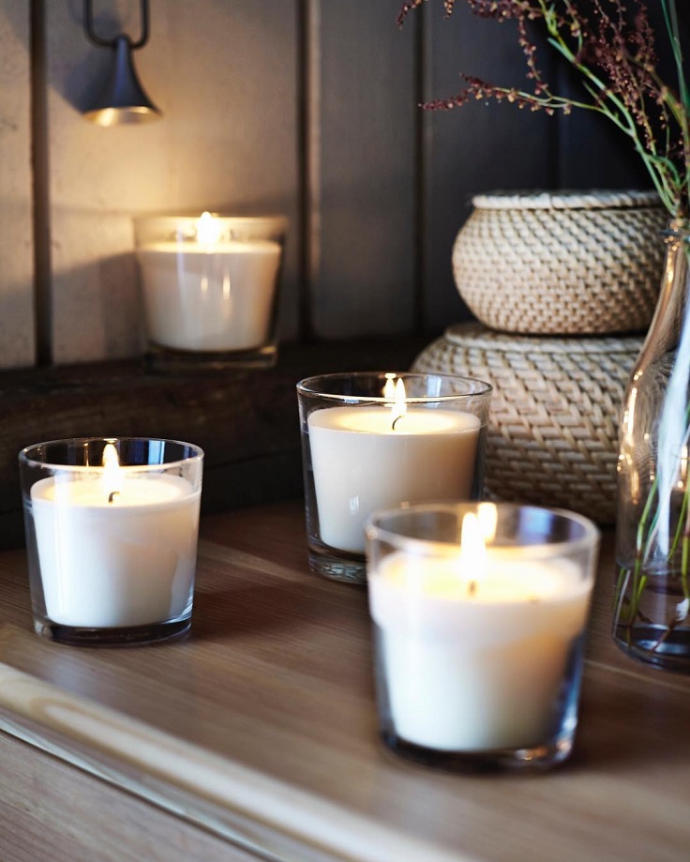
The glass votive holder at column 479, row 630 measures 9.5 cm across.
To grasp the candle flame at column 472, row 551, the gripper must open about 0.9 cm.
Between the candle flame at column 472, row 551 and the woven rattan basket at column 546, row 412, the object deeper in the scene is the woven rattan basket.
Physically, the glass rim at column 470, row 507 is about 8.5 cm in length.
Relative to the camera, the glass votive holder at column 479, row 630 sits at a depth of 64.3 cm.
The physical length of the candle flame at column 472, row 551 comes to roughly 2.9 cm.
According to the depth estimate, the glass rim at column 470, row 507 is 68.9 cm from the camera.
